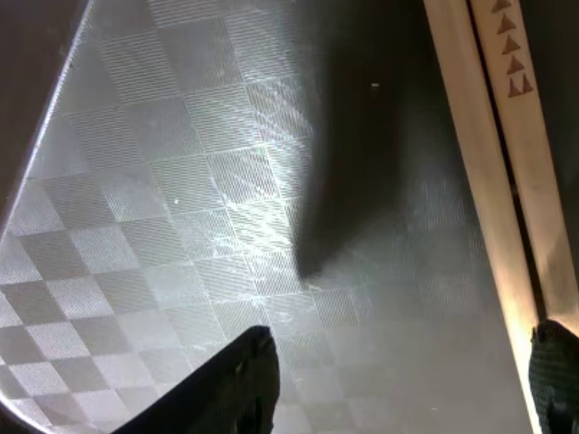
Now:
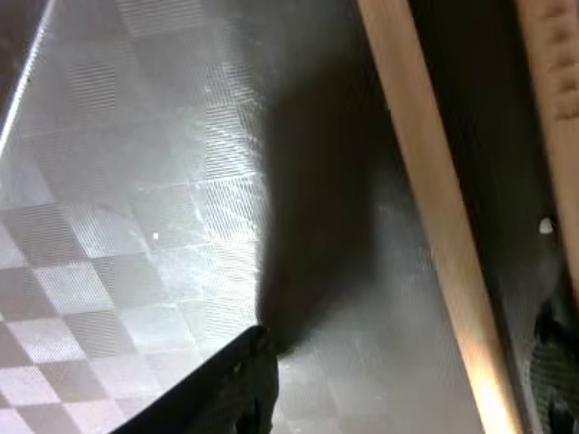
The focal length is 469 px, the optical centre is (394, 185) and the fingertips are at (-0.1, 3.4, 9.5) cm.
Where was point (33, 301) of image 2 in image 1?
[68, 261]
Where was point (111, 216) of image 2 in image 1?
[138, 184]
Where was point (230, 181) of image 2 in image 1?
[240, 152]
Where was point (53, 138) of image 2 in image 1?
[91, 115]
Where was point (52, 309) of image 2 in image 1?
[84, 269]
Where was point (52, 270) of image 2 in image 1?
[85, 233]
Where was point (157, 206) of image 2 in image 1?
[177, 174]
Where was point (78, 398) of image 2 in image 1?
[106, 352]
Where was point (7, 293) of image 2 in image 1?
[46, 255]
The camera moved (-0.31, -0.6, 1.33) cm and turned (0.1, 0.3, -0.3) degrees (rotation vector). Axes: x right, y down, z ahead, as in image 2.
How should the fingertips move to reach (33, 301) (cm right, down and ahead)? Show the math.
Same point in image 1: (68, 261)
Lens distortion: small
Corrected for the turn = (68, 261) rotated by (-0.1, -0.3, 0.3) degrees = (64, 260)
Disparity in y = 260 − 301 = -41 px
Pixels from centre = 260 − 185 = 75 px
Depth = (focal length × move down − pixels from centre × move ahead) ÷ disparity = (469 × (-0.6) − 75 × 1.33) ÷ (-41) = (-281.4 − 99.75) ÷ (-41) = -381.15 ÷ (-41) = 9.3 cm
Right of the camera = (x − centre x) × depth ÷ focal length = (33 − 394) × 9.3 ÷ 469 = -7.2 cm
Down from the camera = (y − centre y) × depth ÷ focal length = (301 − 185) × 9.3 ÷ 469 = 2.3 cm
Offset = (right, down, depth) − fingertips = (-7.2, 2.3, 9.3) − (-0.1, 3.4, 9.5) = (-7.1, -1.1, -0.2) cm
Would closing now pinch that exact spot? no
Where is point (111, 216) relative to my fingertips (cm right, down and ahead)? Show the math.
Same point in image 1: (138, 184)
Lens distortion: small
Corrected for the turn = (138, 184) rotated by (-0.1, -0.3, 0.3) degrees = (135, 183)
Disparity in y = 183 − 216 = -33 px
Pixels from centre = 183 − 185 = -2 px
Depth = (focal length × move down − pixels from centre × move ahead) ÷ disparity = (469 × (-0.6) − (-2) × 1.33) ÷ (-33) = (-281.4 − (-2.66)) ÷ (-33) = -278.74 ÷ (-33) = 8.4 cm
Right of the camera = (x − centre x) × depth ÷ focal length = (111 − 394) × 8.4 ÷ 469 = -5.1 cm
Down from the camera = (y − centre y) × depth ÷ focal length = (216 − 185) × 8.4 ÷ 469 = 0.6 cm
Offset = (right, down, depth) − fingertips = (-5.1, 0.6, 8.4) − (-0.1, 3.4, 9.5) = (-5.0, -2.8, -1.1) cm
Would closing now pinch that exact spot? no
